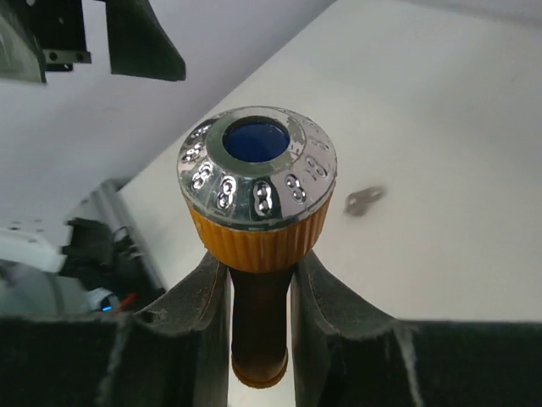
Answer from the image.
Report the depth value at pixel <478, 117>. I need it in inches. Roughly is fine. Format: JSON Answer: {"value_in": 21}
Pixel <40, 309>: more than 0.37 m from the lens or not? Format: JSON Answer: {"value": true}
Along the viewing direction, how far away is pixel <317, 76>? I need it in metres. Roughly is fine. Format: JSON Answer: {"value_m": 0.72}
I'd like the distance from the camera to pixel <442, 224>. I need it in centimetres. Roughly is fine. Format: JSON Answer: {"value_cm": 46}
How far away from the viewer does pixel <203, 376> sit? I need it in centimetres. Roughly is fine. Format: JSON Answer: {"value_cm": 7}
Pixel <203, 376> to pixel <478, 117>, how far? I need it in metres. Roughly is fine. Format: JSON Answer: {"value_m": 0.57}
